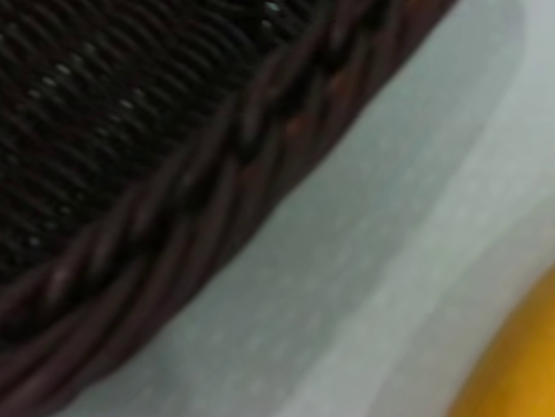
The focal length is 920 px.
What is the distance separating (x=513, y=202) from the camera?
0.27m

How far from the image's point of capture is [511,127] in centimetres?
28.2

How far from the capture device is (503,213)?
267mm

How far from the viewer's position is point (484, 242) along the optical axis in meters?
0.26

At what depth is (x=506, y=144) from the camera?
10.98 inches
